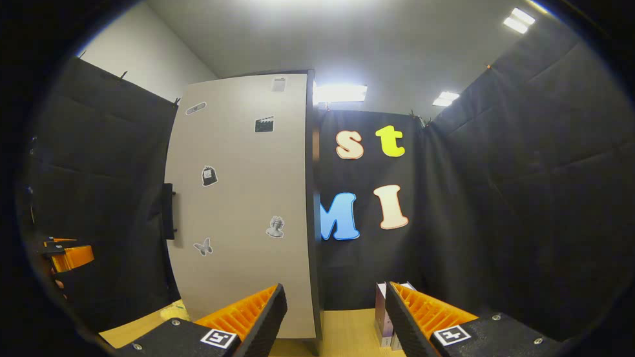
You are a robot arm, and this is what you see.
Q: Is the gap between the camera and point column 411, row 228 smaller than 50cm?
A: No
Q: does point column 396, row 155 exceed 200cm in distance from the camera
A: No
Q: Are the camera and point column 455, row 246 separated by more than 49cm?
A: Yes
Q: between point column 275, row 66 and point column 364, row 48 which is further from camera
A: Point column 275, row 66
